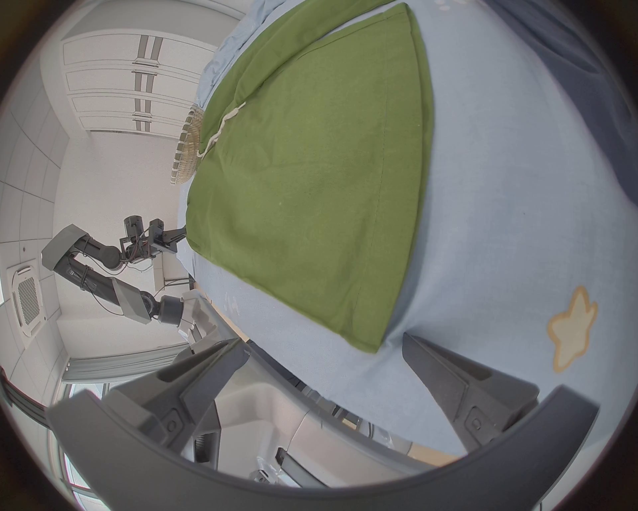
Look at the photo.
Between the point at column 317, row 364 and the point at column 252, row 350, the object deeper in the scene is the point at column 252, row 350.
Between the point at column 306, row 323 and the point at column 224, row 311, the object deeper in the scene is the point at column 224, row 311.
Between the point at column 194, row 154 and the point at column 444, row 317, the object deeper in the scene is the point at column 194, row 154.
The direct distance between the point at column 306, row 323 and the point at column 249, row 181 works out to 15.2 cm.
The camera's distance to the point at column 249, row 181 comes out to 16.8 cm.
